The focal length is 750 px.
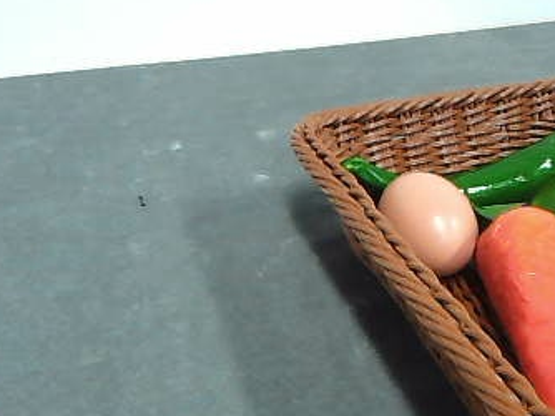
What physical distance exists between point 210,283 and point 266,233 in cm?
5.8

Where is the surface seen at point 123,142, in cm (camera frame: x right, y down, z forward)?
(-11.3, -4.8, 56.7)

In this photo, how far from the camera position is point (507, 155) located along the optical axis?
44.8 cm

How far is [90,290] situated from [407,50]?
447mm

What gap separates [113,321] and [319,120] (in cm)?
15.4

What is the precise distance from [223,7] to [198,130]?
18.3cm

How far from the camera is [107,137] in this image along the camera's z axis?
1.886 feet

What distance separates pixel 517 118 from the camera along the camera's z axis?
17.61 inches

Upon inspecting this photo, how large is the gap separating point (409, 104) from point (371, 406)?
0.199 m

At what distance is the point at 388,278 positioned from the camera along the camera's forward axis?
0.930ft

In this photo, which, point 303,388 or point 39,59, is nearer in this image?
point 303,388

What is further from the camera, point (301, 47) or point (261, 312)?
point (301, 47)

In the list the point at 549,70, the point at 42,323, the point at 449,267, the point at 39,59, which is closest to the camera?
the point at 449,267

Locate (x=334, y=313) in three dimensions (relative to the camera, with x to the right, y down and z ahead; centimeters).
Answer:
(2.8, 5.1, 36.2)

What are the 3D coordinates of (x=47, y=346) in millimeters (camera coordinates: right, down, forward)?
(-107, 65, 351)

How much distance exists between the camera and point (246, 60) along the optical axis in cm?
72.7

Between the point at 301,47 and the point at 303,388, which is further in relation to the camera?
the point at 301,47

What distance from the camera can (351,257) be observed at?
40.8 centimetres

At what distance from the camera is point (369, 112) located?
1.412 feet

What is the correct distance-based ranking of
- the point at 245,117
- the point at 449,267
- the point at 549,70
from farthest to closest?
the point at 549,70 → the point at 245,117 → the point at 449,267

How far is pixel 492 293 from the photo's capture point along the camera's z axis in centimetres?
31.4

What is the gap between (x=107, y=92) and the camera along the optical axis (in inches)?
26.14

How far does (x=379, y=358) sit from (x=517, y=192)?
12.7 cm
